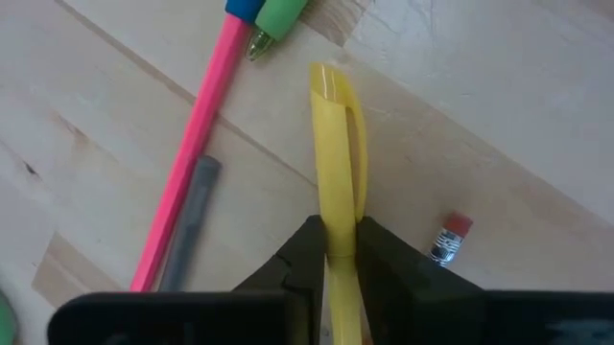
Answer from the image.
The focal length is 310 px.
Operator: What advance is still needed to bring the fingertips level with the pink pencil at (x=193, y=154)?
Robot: 17 mm
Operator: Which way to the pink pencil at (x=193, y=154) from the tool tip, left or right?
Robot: left
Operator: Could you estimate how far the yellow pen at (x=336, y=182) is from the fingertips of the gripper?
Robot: 20 mm
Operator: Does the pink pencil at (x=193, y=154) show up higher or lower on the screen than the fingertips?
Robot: higher
